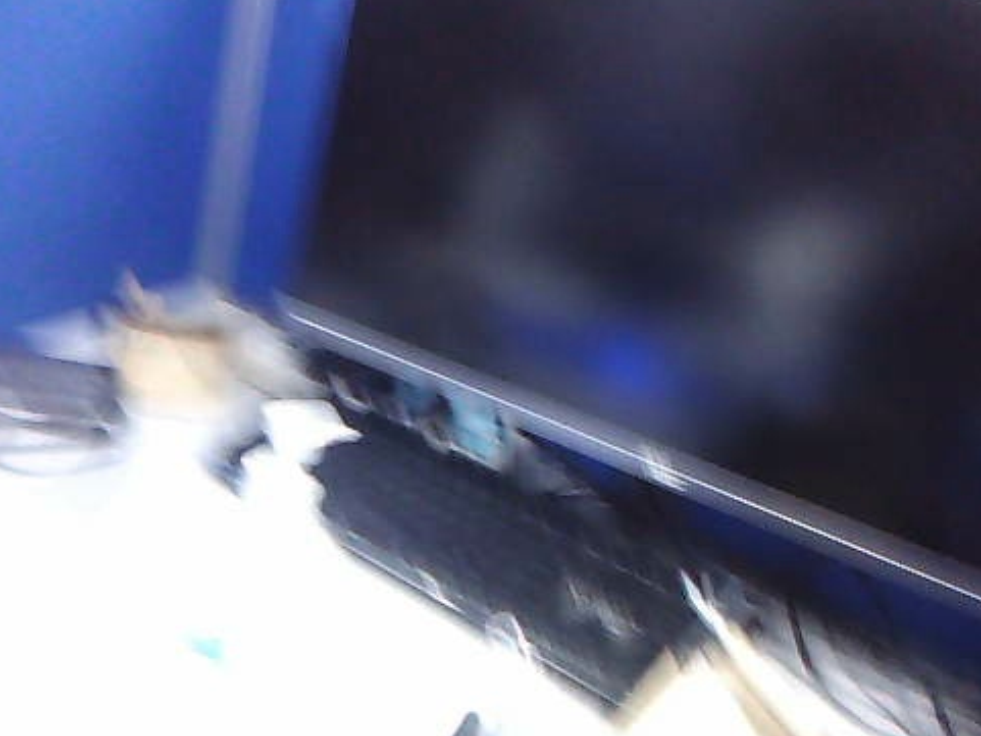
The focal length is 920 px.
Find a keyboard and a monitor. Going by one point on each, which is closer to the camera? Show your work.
Keyboard: pixel (588, 580), depth ≈ 67.7 cm
Monitor: pixel (827, 237), depth ≈ 56.8 cm
Depths: 56.8 < 67.7
Answer: monitor
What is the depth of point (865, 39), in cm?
52.1
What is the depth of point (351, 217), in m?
0.649
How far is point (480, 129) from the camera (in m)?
0.600
